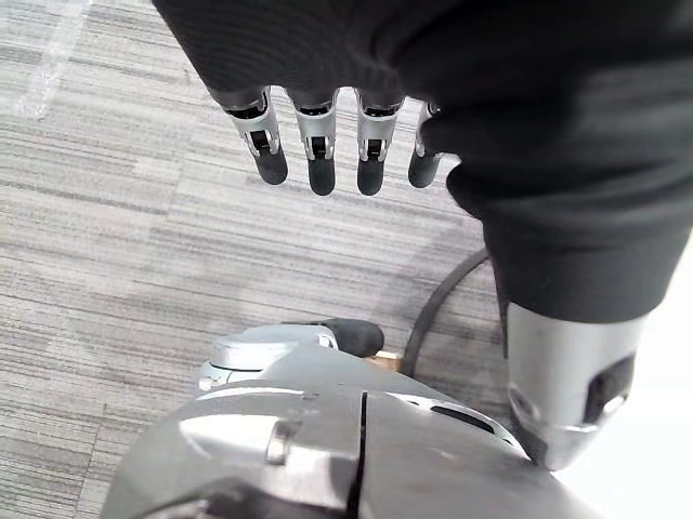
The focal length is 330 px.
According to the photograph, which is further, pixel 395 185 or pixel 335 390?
pixel 395 185

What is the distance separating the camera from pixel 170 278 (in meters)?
0.568

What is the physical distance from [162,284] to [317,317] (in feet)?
0.898

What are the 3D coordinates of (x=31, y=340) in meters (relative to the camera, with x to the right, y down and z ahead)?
(-0.540, 0.119, 0.540)

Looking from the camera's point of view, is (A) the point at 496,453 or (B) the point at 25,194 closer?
(A) the point at 496,453

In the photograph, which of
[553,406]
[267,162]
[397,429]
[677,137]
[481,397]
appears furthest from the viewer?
[481,397]

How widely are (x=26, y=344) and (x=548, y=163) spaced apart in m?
0.770

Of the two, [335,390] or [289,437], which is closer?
[289,437]

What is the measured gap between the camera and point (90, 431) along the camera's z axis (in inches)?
20.57

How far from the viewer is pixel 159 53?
2.042 ft

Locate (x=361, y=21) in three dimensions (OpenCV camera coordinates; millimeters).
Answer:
(1, -47, 62)

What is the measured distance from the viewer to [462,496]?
75mm

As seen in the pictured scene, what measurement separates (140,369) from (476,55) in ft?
2.133

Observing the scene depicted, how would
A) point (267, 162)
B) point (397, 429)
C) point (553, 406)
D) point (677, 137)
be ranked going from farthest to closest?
point (267, 162), point (397, 429), point (553, 406), point (677, 137)

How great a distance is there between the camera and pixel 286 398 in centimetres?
12.6

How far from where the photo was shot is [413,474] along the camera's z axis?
7.9 centimetres

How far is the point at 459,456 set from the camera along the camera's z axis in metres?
0.099

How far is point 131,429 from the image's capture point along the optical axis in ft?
1.726

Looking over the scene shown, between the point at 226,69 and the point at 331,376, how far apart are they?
16.2 cm

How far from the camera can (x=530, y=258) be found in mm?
63

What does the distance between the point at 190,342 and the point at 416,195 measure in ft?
1.577

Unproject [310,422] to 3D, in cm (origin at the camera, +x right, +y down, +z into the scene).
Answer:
(-1.4, 4.9, 10.4)

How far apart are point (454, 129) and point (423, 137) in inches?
0.64
